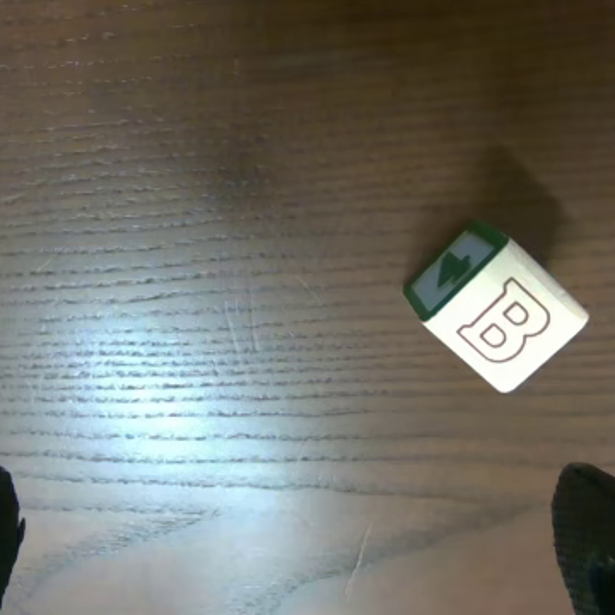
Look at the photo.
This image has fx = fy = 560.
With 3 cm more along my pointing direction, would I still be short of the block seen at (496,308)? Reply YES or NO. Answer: YES
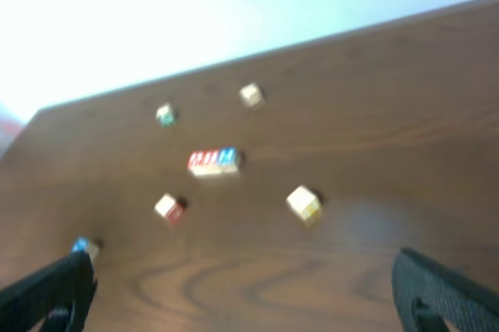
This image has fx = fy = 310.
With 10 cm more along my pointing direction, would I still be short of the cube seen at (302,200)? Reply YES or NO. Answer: YES
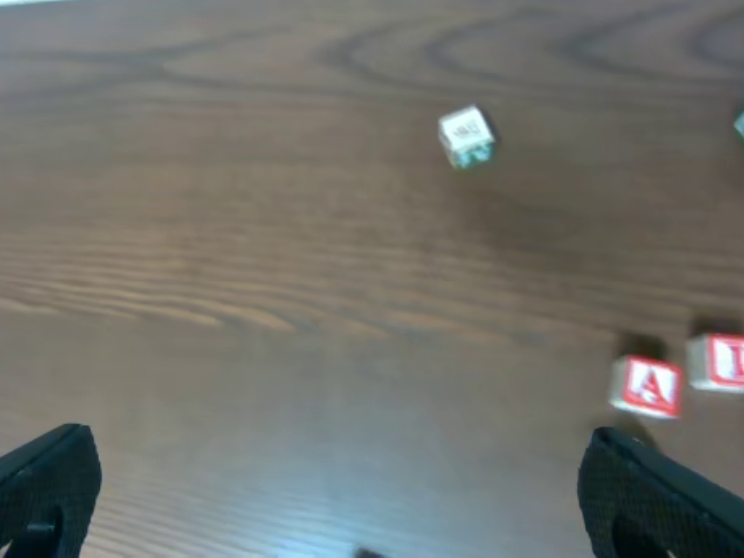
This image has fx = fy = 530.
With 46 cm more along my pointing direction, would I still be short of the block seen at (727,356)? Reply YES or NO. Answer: NO
